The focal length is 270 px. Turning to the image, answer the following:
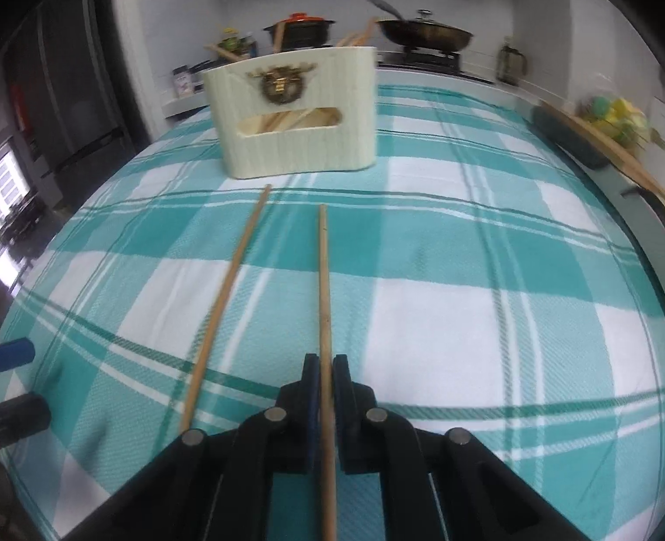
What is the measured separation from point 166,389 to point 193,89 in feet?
3.05

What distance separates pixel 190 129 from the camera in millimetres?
465

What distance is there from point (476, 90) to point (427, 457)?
2.375 ft

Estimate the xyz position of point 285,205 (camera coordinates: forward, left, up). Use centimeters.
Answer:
(21.6, 3.8, 5.4)

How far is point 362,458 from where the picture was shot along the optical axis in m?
0.06

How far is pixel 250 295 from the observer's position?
155mm

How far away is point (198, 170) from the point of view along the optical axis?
0.954 ft

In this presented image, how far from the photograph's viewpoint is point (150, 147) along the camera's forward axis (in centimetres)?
44.4

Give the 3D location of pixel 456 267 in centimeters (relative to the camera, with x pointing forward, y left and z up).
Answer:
(16.0, -8.0, 0.3)

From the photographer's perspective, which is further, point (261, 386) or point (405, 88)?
point (405, 88)

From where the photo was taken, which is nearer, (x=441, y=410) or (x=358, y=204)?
(x=441, y=410)

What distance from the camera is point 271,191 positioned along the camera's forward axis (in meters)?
0.23

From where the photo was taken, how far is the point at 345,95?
0.629 ft

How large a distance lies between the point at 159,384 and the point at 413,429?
131 millimetres

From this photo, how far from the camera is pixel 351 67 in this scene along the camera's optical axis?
17.2 cm

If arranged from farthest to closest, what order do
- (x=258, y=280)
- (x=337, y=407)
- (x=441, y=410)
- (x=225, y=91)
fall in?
(x=225, y=91) → (x=258, y=280) → (x=441, y=410) → (x=337, y=407)

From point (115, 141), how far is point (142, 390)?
1.00 m

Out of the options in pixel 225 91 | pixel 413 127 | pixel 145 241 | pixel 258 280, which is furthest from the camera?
pixel 413 127

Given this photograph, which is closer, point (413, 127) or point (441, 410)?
point (441, 410)

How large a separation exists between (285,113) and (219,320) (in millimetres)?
179

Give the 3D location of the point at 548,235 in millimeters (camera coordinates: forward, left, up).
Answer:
(177, -189, 35)

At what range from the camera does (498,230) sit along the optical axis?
18.2cm

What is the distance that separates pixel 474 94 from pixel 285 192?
59.1cm
